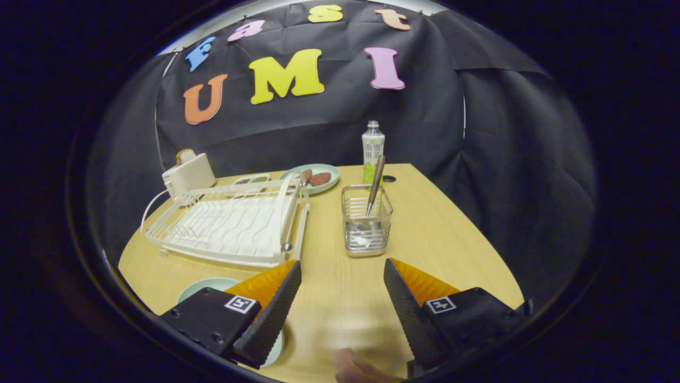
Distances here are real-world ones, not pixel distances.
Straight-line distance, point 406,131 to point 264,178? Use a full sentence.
Measured in 3D, the distance from point 406,131 to point 264,178 is 641 millimeters.
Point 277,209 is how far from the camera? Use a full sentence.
From the viewpoint of this photo, point 277,209 is 219 millimeters away.
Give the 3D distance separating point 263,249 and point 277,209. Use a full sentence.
Point 277,209 lies at a distance from point 263,249 of about 117 millimeters.
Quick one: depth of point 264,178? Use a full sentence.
Point 264,178 lies at roughly 587 millimeters from the camera.
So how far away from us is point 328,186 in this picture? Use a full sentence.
Point 328,186 appears at a camera distance of 479 millimeters.
